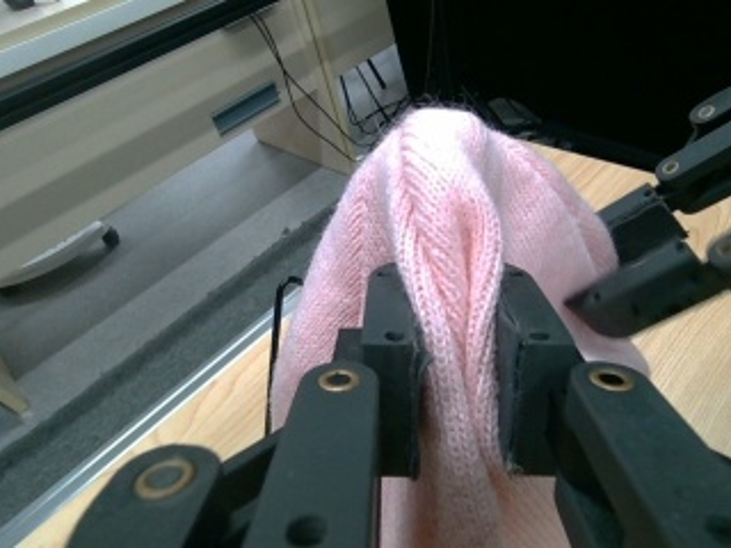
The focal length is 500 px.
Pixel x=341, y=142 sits 1.65 meters from the camera.
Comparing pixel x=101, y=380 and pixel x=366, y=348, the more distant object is pixel x=101, y=380.
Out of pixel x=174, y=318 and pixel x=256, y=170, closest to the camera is pixel x=174, y=318.
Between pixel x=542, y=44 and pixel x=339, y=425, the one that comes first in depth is pixel x=339, y=425.
